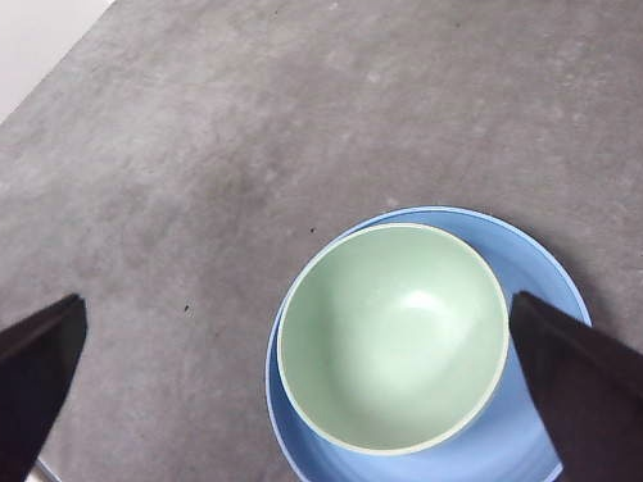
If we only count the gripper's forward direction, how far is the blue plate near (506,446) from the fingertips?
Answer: 14.0 cm
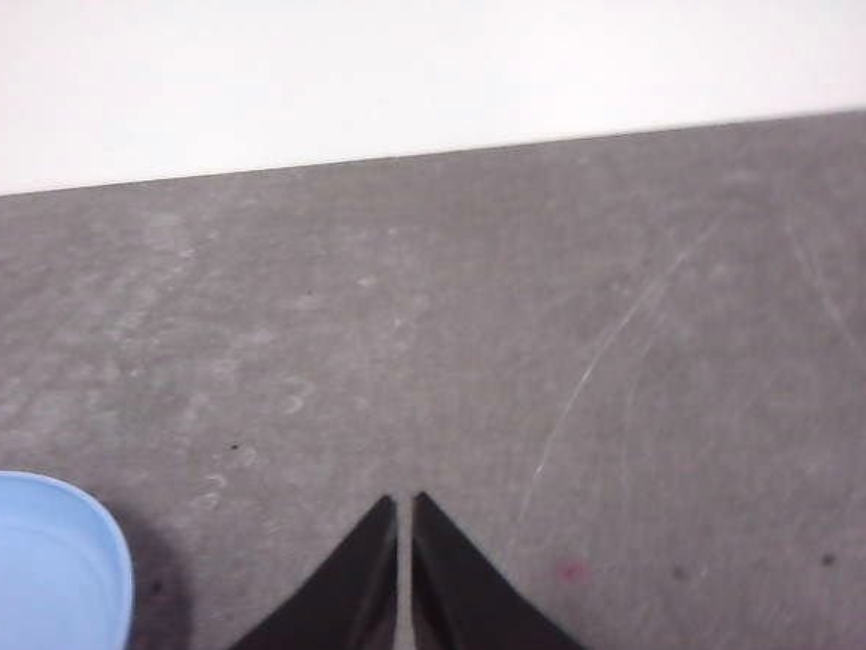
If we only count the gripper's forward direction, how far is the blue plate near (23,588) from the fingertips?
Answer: 11.5 cm
